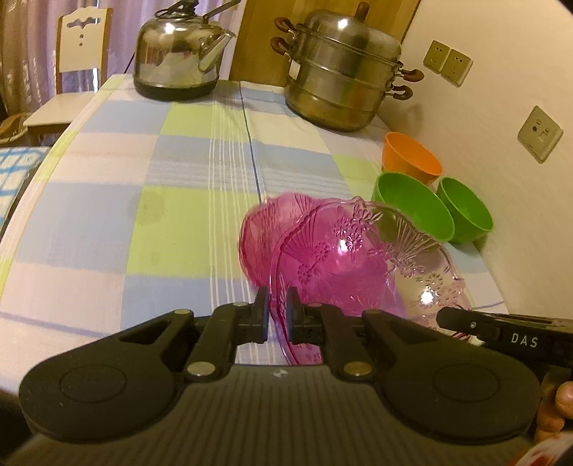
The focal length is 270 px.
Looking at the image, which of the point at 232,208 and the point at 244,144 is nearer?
the point at 232,208

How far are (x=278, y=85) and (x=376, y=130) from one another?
0.334 metres

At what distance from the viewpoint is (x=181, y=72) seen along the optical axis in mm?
501

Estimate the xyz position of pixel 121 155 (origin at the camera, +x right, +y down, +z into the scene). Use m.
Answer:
(-0.271, -0.122, 0.388)

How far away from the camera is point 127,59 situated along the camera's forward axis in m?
1.177

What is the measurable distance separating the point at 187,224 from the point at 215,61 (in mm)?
406

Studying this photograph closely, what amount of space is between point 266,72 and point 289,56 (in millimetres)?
157

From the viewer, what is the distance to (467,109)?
48.9 centimetres

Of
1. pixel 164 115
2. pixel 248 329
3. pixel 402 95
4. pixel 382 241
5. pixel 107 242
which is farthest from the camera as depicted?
pixel 402 95

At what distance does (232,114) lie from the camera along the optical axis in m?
0.569

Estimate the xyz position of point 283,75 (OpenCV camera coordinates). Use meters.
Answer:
(0.011, -0.465, 0.731)

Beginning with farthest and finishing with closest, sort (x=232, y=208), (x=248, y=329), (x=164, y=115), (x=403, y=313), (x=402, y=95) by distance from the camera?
(x=402, y=95), (x=164, y=115), (x=232, y=208), (x=403, y=313), (x=248, y=329)

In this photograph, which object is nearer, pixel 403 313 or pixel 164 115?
pixel 403 313

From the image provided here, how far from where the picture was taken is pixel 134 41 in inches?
43.66

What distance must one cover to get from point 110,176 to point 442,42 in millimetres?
864

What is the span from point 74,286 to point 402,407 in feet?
1.050

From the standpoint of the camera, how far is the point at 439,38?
52.1cm

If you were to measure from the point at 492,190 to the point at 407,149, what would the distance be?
0.228 metres

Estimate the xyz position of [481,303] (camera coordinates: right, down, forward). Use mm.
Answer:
(371, 142, 373)

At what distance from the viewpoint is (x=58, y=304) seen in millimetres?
210

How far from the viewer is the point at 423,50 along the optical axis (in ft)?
1.949

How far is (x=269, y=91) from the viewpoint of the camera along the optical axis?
2.313ft

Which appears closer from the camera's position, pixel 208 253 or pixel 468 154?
pixel 208 253
